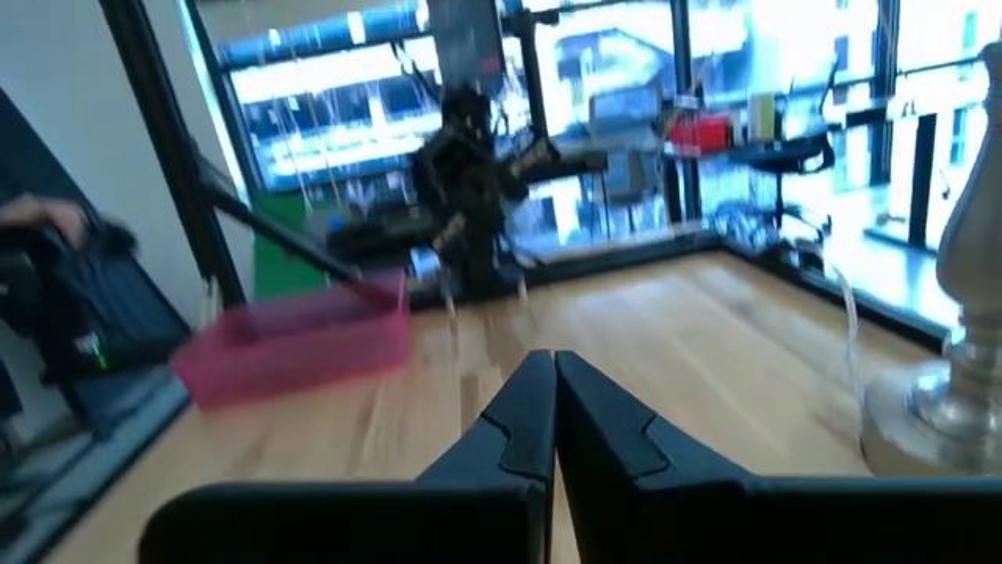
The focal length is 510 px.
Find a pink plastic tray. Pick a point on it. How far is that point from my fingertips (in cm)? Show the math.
Where the fingertips would meet: pixel (560, 368), depth ≈ 10.9 cm
Pink plastic tray: pixel (284, 345), depth ≈ 54.8 cm
Ahead = object depth - fingertip depth = 54.8 - 10.9 = 43.9 cm
Right of the fingertips ≈ -25.6 cm
Down from the fingertips ≈ 5.0 cm
Total distance = √(ahead² + right² + down²) = √(43.9² + (-25.6)² + 5.0²) = 51.1 cm
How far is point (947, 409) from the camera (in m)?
0.30
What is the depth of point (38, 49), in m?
2.45
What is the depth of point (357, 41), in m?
3.24
